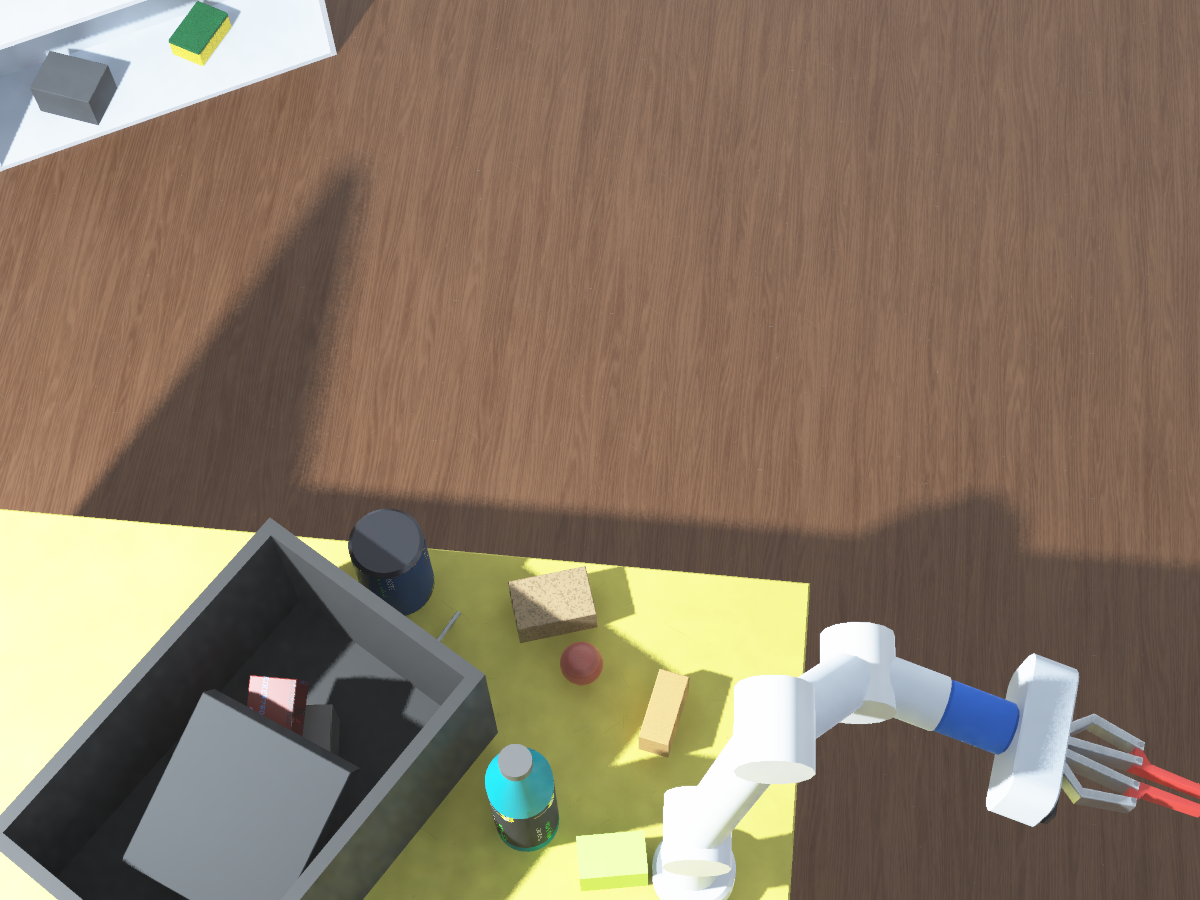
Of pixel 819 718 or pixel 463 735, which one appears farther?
pixel 463 735

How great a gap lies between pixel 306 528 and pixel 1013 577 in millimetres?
998

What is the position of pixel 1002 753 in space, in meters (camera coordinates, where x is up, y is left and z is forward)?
(-0.241, -0.320, 1.528)

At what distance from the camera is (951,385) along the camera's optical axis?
281.7 cm

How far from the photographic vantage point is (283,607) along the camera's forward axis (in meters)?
1.92

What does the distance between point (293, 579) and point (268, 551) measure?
7.9 cm

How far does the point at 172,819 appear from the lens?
1.75 m

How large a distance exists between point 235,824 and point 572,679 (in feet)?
1.16

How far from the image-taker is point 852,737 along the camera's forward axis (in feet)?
8.48

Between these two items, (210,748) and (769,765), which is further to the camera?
(210,748)

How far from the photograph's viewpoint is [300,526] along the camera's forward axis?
2.74 meters

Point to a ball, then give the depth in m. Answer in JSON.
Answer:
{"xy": [581, 663], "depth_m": 1.874}

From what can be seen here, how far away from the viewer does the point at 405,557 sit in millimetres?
1853

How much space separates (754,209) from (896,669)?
1544mm

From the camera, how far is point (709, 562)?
2.70m

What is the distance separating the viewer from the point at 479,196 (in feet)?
9.78

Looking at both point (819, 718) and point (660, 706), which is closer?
point (819, 718)

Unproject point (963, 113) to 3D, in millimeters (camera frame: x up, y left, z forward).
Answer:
(530, -573, 3029)
